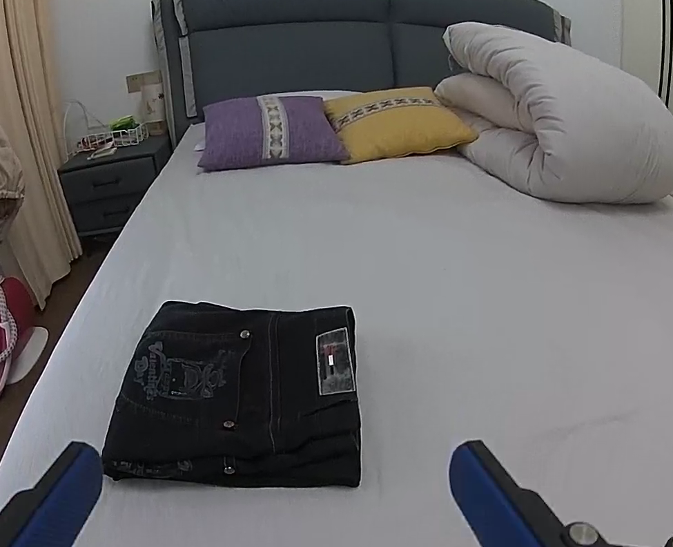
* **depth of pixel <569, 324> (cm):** 55.1
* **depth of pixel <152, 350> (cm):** 43.6
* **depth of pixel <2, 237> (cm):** 106.7
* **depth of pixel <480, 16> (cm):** 159.3
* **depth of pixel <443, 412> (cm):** 42.2
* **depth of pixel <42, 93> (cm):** 136.6
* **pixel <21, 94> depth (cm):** 120.8
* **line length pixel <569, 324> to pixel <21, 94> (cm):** 183.8
